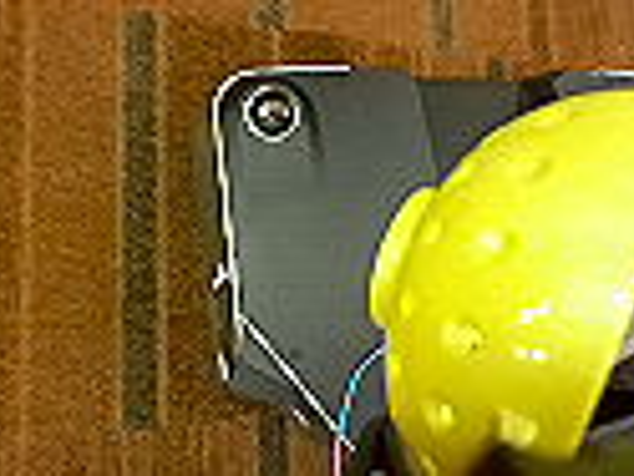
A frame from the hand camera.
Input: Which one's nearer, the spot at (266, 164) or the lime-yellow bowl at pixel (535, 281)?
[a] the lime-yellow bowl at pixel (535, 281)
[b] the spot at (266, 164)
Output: [a]
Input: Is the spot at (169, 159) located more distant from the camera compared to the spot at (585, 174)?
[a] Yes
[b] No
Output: [a]
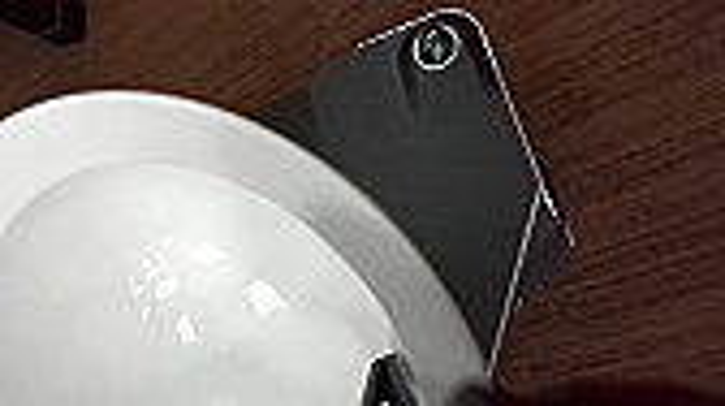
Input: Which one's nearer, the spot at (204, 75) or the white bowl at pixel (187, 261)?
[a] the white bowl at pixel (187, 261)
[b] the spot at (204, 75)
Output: [a]
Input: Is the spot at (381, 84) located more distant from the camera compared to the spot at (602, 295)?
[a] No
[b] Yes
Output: [a]
